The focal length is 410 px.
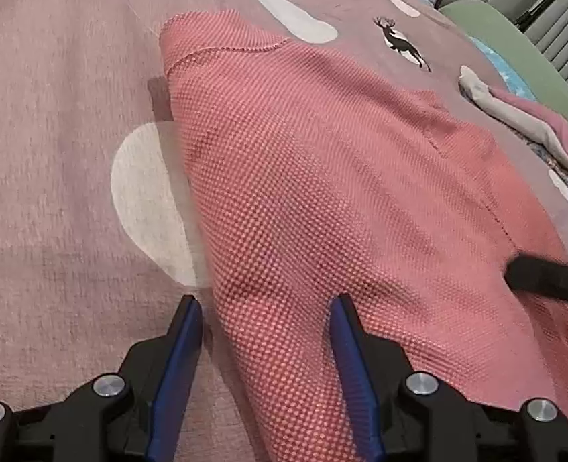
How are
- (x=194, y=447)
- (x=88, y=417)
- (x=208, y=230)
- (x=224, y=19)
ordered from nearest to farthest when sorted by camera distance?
(x=88, y=417)
(x=194, y=447)
(x=208, y=230)
(x=224, y=19)

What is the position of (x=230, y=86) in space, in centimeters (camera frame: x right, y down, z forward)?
(-1.9, -5.0, 13.8)

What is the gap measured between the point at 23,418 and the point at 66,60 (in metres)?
0.13

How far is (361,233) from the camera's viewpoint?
0.13 meters

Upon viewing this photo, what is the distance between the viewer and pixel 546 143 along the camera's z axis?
43.5cm

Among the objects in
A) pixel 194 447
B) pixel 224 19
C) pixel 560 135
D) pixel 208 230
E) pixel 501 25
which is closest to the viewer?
pixel 194 447

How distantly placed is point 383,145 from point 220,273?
0.311 ft

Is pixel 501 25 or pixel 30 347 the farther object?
pixel 501 25

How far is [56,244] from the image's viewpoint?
100 millimetres

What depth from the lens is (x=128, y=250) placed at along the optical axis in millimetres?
112

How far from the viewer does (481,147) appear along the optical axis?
22.1 centimetres

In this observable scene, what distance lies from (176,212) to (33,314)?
5.6 cm

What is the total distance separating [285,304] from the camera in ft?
0.37

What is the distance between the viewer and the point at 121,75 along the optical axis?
5.89 inches

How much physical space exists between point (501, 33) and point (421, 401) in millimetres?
1200

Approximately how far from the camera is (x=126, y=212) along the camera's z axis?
118 millimetres

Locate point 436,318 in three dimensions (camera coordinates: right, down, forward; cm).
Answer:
(4.8, 2.8, 12.3)

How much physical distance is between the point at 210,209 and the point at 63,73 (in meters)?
0.08

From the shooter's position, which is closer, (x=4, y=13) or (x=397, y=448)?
(x=397, y=448)

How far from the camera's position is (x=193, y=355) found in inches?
4.05

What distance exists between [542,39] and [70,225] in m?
1.34

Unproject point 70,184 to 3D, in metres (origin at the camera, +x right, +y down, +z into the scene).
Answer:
(-0.064, -0.013, 0.113)
